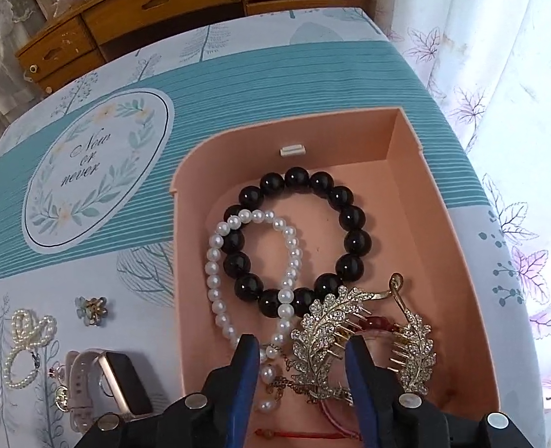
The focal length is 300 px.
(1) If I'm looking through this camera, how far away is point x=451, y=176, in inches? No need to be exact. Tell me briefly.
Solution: The estimated depth of point x=451, y=176 from the camera is 7 in.
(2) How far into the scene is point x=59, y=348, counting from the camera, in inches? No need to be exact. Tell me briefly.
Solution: Point x=59, y=348 lies at roughly 7 in from the camera.
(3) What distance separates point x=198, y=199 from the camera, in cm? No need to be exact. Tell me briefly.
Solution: In this image, the depth of point x=198, y=199 is roughly 17 cm.
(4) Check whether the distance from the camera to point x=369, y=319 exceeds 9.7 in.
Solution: no
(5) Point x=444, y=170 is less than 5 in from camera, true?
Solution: no
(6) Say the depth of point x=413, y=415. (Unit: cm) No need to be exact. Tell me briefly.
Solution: The distance from the camera to point x=413, y=415 is 6 cm.
